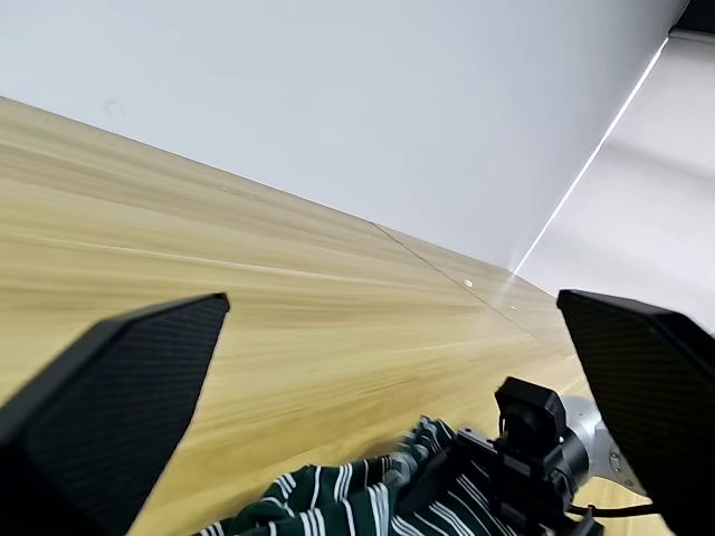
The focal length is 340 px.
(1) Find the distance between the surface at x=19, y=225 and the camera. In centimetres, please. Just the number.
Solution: 28.3
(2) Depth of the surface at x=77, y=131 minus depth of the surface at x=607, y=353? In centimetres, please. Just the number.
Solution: 41.4
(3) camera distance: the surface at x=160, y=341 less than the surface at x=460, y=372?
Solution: yes
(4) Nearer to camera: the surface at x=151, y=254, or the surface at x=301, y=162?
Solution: surface at x=151, y=254
